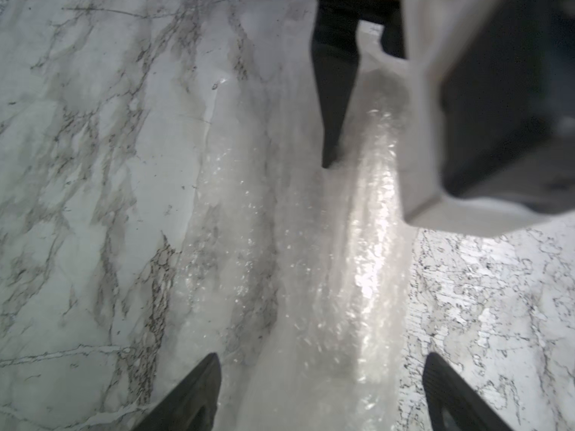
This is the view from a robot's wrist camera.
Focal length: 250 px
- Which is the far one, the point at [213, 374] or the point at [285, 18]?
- the point at [285, 18]
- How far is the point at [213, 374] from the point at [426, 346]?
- around 6.3in
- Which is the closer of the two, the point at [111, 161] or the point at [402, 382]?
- the point at [402, 382]
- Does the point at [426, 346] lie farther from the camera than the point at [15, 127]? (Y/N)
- N
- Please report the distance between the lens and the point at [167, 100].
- around 10.1in
